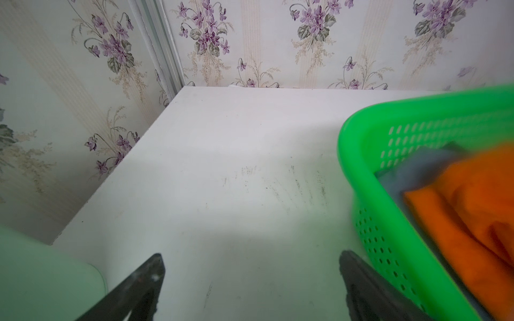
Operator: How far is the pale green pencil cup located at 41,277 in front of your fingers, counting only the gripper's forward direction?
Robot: About 1.1 cm.
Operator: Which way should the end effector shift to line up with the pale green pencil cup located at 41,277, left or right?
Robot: Left.
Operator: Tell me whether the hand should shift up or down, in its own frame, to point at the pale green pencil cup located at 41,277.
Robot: Down.
